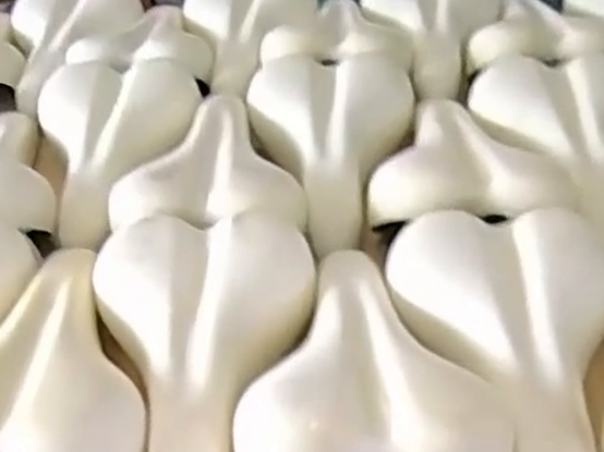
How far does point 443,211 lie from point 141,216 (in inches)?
9.08

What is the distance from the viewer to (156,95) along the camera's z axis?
82.6 centimetres

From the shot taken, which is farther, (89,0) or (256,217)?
(89,0)

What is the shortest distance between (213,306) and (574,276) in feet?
0.81

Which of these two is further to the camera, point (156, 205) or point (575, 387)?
point (156, 205)

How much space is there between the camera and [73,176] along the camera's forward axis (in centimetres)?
76.3

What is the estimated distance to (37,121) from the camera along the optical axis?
0.87m

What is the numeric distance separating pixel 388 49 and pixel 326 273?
0.38 m

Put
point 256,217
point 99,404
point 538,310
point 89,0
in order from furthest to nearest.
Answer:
point 89,0 → point 256,217 → point 538,310 → point 99,404

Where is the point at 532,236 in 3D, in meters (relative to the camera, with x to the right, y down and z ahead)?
(0.163, 0.008, 0.631)

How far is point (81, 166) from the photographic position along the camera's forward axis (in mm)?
772

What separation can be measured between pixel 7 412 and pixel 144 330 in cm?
10.9

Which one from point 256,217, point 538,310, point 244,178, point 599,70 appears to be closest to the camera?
point 538,310

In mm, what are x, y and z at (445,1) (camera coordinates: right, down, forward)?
(159, -251, 1005)

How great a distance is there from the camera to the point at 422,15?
98.1 centimetres

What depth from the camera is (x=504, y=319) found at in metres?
0.58

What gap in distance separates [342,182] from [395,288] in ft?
0.51

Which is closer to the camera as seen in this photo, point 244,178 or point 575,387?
point 575,387

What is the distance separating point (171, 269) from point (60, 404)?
14.5 cm

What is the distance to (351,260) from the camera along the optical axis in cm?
66.3

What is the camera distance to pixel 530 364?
21.59 inches

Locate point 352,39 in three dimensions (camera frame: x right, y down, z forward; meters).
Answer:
(0.052, -0.194, 0.926)

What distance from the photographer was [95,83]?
2.860 ft
